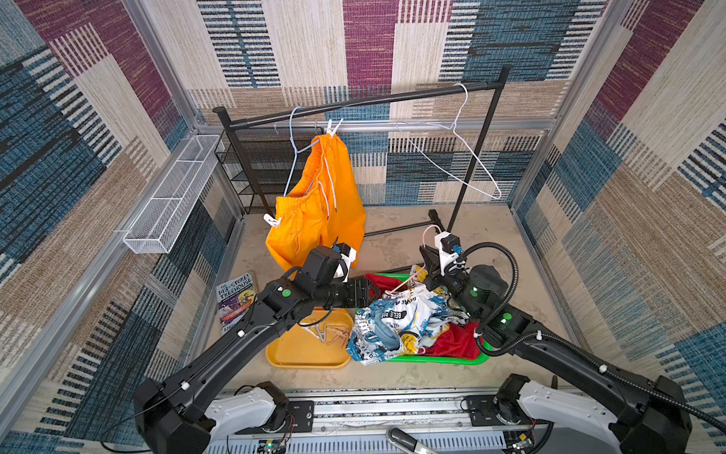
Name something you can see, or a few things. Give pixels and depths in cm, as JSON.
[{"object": "white wire mesh basket", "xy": [158, 226], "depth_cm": 72.1}, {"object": "aluminium base rail", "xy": [445, 422], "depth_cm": 74.2}]
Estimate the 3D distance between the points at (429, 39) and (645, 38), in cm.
49.5
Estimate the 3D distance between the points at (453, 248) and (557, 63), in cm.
69.9
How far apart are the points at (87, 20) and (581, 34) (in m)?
1.184
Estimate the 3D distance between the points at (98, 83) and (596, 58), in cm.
123.7
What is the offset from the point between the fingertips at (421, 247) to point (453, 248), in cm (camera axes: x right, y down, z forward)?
3.9, -0.3, -13.8
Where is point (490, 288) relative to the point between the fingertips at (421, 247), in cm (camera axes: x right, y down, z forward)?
8.8, 6.7, -19.8
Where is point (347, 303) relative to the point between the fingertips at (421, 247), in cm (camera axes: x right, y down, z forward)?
-18.1, 12.0, -8.5
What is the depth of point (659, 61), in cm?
63.6
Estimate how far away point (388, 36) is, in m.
0.769
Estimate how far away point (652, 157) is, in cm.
65.4
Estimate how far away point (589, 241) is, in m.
0.855
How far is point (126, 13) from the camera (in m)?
0.696
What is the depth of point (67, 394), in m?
0.541
